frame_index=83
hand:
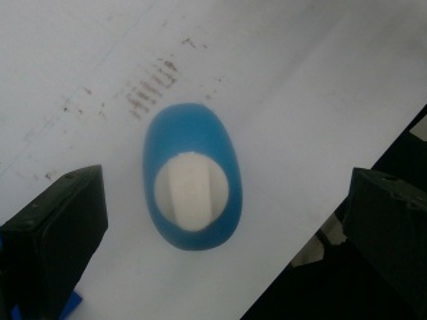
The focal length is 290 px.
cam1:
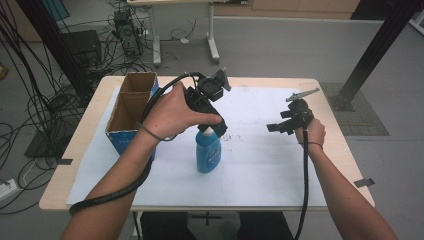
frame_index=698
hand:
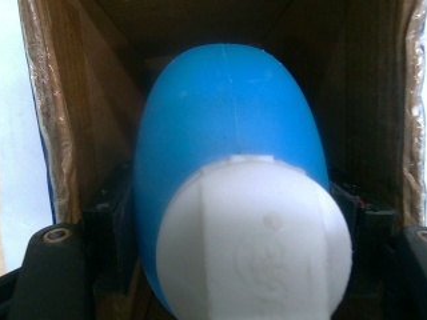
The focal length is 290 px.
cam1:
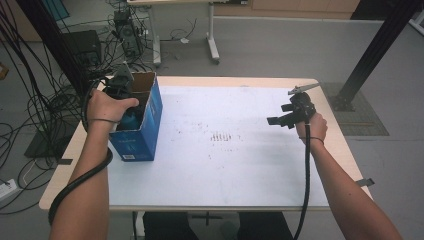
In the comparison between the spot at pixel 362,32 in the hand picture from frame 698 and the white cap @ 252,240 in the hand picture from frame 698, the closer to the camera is the white cap @ 252,240 in the hand picture from frame 698.
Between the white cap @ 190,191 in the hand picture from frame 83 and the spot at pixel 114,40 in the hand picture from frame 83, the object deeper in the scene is the spot at pixel 114,40 in the hand picture from frame 83.
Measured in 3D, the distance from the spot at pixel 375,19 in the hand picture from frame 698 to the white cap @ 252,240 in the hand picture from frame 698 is 0.08 m.
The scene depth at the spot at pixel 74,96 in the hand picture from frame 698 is 0.08 m.
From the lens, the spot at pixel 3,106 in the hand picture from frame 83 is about 0.31 m away.
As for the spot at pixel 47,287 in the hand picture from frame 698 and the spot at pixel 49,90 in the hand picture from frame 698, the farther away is the spot at pixel 49,90 in the hand picture from frame 698.
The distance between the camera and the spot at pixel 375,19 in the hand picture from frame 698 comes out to 0.09 m.
